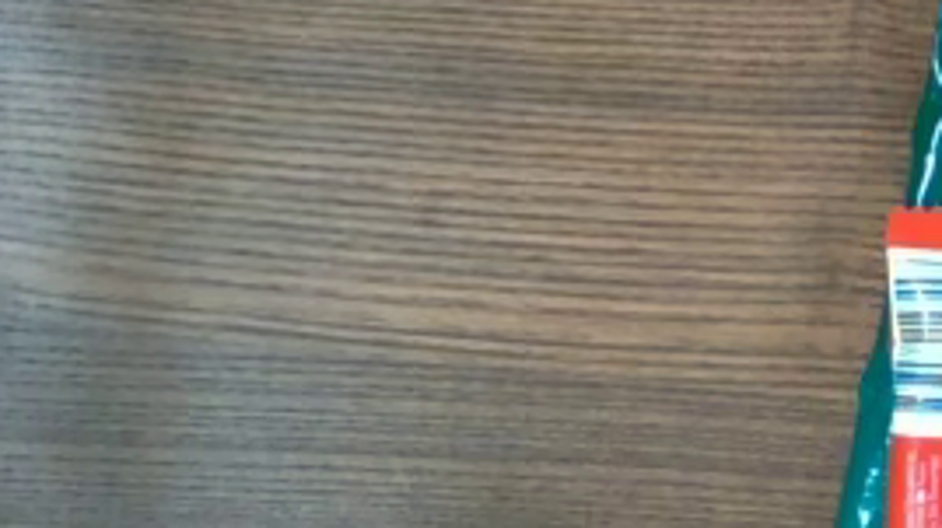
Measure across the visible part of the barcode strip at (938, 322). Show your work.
Actual span ≈ 3.1 cm
Endpoints: (938, 253), (938, 435)
Span in pixels = 435 − 253 = 182 px
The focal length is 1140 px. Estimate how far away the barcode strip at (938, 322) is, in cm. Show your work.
Distance = focal length × actual span / span in pixels = 1140 × 3.1 / 182 = 19.4 cm
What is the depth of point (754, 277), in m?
0.21
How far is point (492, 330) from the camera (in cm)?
21.9
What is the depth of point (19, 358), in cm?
22.8
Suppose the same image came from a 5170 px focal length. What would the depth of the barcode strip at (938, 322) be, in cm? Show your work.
Distance = focal length × actual span / span in pixels = 5170 × 3.1 / 182 = 88.1 cm
